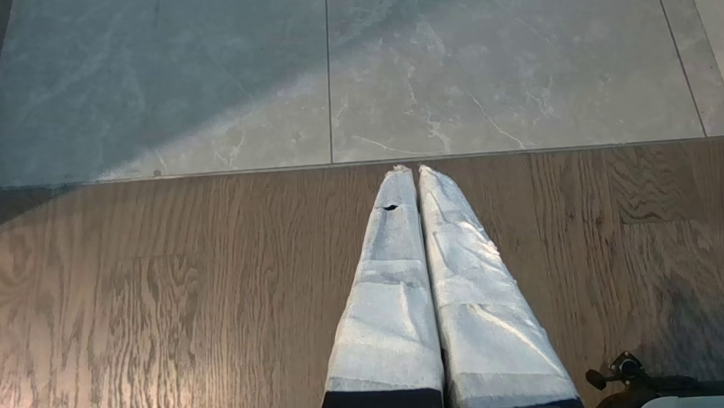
camera to the wooden floor at column 125, row 304 distance pls
Report lengths in meters. The picture puts the wooden floor at column 125, row 304 at a depth of 0.71 m.
Let me know whether the surface at column 247, row 171 is farther from the camera than 0.48 m. Yes.
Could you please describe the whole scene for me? The camera looks down at a floor where brown wooden planks meet large grey tiles. Two tapered gripper fingers covered in wrinkled, whitish wrapping reach in from the bottom edge, and one has a small dark tear near its tip. A shadow falls across the tiles on the left, and part of a dark object with a pale section is visible in the bottom right corner.
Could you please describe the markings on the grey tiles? The grey tiles have thin, pale, marble-like veins.
Estimate depth: the surface at column 709, row 111. Report lengths in meters. The picture puts the surface at column 709, row 111 at a depth of 0.77 m.
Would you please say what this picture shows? The picture shows two gripper fingers wrapped in whitish material pointing down over a floor that is part wood and part tile.
